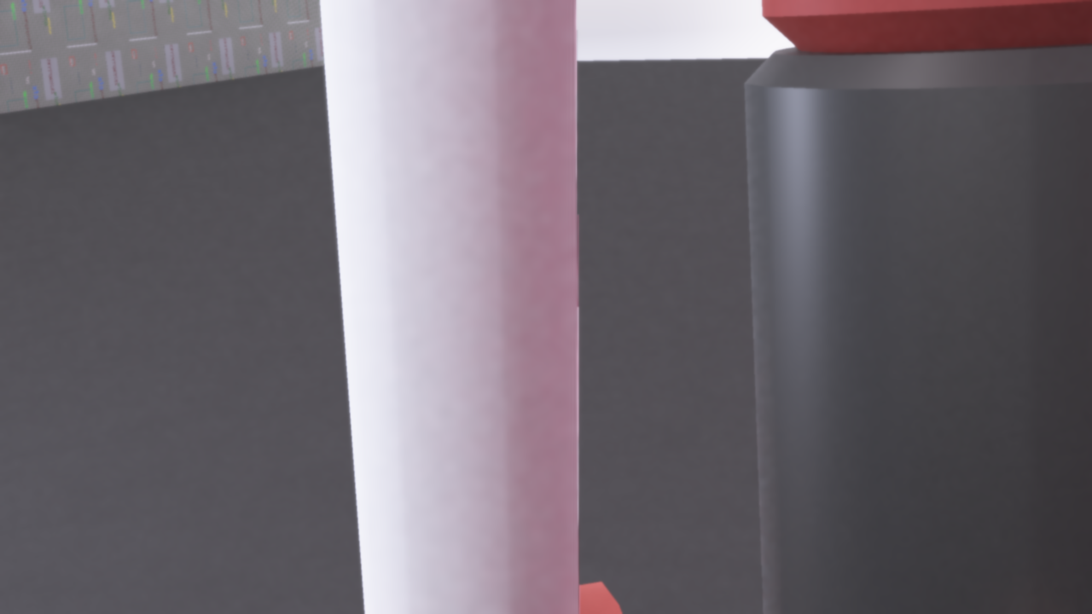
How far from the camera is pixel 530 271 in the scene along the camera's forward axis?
37.1 centimetres

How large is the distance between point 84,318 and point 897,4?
173.5 cm

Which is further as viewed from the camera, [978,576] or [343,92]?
[343,92]

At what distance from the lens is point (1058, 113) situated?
0.328 feet

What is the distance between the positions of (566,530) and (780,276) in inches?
11.90

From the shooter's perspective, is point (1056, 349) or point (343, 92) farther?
point (343, 92)

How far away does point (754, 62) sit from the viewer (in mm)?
4788

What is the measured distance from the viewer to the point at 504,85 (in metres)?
0.35

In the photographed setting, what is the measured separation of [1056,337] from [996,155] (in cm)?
1.3

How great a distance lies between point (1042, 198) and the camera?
10.1cm

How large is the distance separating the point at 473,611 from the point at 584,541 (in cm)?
60.3

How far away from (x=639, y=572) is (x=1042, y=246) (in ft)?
2.82

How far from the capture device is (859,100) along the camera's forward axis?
10.7 centimetres

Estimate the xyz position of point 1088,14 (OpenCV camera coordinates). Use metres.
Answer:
(0.037, -0.020, 0.102)

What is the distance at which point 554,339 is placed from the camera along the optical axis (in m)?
0.39

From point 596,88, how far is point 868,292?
4.18m

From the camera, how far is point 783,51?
0.411ft

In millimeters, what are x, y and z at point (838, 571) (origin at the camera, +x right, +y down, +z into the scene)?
(23, 21, 116)

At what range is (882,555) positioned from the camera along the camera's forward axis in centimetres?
11.3

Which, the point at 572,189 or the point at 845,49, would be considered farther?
the point at 572,189

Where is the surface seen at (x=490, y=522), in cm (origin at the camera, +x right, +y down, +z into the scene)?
(-1.5, 5.7, 39.4)
